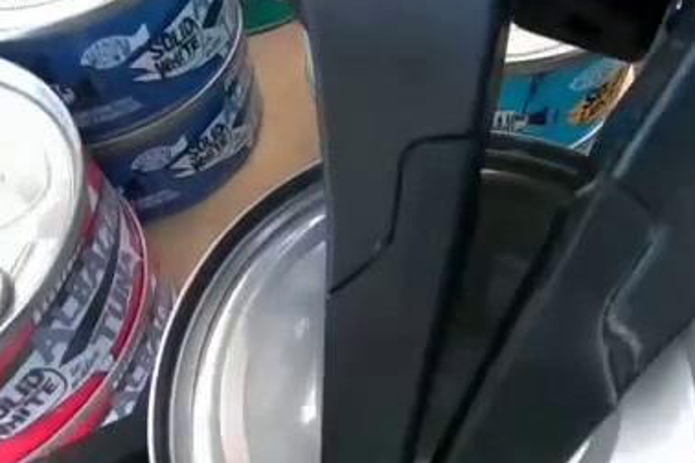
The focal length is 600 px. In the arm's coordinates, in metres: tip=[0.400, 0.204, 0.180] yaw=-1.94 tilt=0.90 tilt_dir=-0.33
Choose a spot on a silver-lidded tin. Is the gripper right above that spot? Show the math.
Silver-lidded tin: at (269, 423)
Where the gripper would land: (457, 405)
Offset right in the image ≈ -0.026 m
Offset up in the image ≈ -0.014 m
Image right, in the arm's axes = (cos(yaw), sin(yaw)) = (cos(-1.94), sin(-1.94)) = (-0.361, -0.933)
Image up, in the arm's axes = (-sin(yaw), cos(yaw)) = (0.933, -0.361)
Move = offset right × image right + offset up × image up = -0.026 × (-0.361, -0.933) + (-0.014) × (0.933, -0.361) = (-0.004, 0.029) m
Goal = tip + move = (0.400, 0.204) + (-0.004, 0.029) = (0.396, 0.233) m
Length of the move = √((-0.004)² + 0.029²) = 0.029 m
Lined up (within 0.02 m)? 0.029 ≥ 0.02, so no
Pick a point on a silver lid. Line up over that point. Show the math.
Silver lid: at (252, 370)
Where the gripper would land: (457, 405)
Offset right in the image ≈ -0.028 m
Offset up in the image ≈ -0.008 m, after correcting for the viewing angle (in raw pixels, the point is above the landing spot)
Image right, in the arm's axes = (cos(yaw), sin(yaw)) = (cos(-1.94), sin(-1.94)) = (-0.361, -0.933)
Image up, in the arm's axes = (-sin(yaw), cos(yaw)) = (0.933, -0.361)
Move = offset right × image right + offset up × image up = -0.028 × (-0.361, -0.933) + (-0.008) × (0.933, -0.361) = (0.003, 0.029) m
Goal = tip + move = (0.400, 0.204) + (0.003, 0.029) = (0.403, 0.233) m
Length of the move = √(0.003² + 0.029²) = 0.029 m
Already lined up (within 0.02 m)? 0.029 ≥ 0.02, so no
